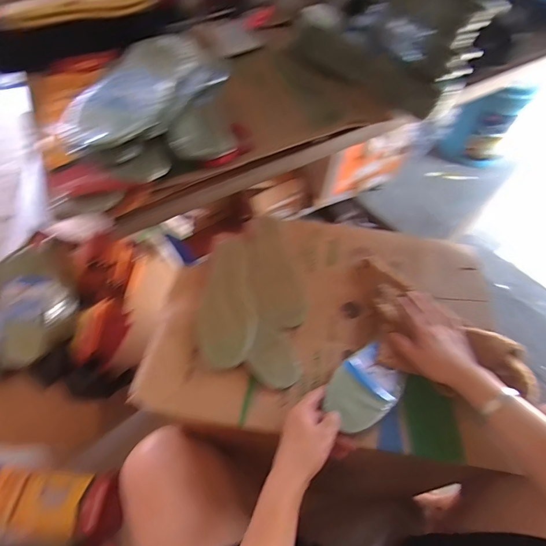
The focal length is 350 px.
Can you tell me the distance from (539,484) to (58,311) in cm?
88.5

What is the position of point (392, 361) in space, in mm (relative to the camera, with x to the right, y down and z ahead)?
(182, 135, 527)

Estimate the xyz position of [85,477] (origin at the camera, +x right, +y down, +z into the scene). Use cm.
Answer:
(-42.3, 46.1, 78.1)

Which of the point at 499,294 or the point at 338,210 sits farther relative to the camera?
the point at 338,210

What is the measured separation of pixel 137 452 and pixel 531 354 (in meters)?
1.179

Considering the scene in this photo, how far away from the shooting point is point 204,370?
517mm

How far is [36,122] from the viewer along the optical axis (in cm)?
43.6

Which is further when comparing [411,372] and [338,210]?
[338,210]

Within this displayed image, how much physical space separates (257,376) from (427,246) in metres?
0.403

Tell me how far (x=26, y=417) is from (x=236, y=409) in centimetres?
57.4

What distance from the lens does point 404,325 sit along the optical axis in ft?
1.777

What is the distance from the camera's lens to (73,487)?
762 millimetres

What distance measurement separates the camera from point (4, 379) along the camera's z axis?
2.425ft

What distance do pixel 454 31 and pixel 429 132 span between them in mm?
1341

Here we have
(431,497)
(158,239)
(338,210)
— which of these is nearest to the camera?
(431,497)

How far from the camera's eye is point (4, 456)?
2.454 feet

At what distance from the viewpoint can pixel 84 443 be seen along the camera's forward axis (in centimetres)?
81.2

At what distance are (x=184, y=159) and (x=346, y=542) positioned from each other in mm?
872

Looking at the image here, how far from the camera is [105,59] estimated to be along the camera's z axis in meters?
0.495

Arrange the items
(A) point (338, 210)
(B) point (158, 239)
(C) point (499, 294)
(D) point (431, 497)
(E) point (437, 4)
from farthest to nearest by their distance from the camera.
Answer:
1. (A) point (338, 210)
2. (C) point (499, 294)
3. (B) point (158, 239)
4. (D) point (431, 497)
5. (E) point (437, 4)

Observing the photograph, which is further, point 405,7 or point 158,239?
point 158,239

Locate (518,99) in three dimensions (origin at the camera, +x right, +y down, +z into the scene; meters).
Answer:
(0.836, -0.590, 1.180)

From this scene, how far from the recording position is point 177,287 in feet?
1.959
